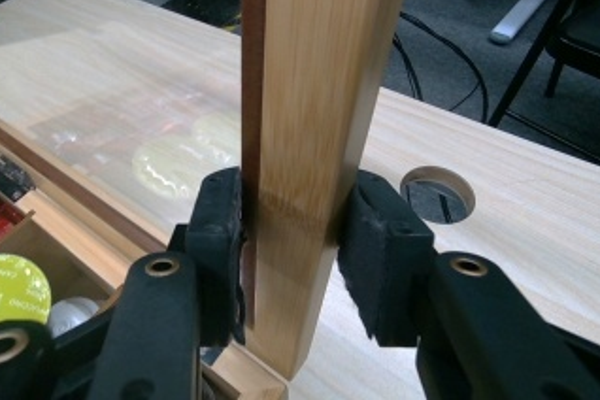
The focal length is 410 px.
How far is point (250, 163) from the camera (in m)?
0.088
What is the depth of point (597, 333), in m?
0.223
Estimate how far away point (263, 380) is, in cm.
15.0
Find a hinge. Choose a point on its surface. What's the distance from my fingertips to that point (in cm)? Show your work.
Where the fingertips would meet: at (286, 197), depth ≈ 11.2 cm
Hinge: at (8, 178), depth ≈ 22.7 cm
Ahead = object depth - fingertip depth = 22.7 - 11.2 = 11.5 cm
Right of the fingertips ≈ -14.5 cm
Down from the fingertips ≈ -0.4 cm
Straight-line distance = sqrt(ahead^2 + right^2 + down^2) = sqrt(11.5^2 + (-14.5)^2 + (-0.4)^2) = 18.5 cm
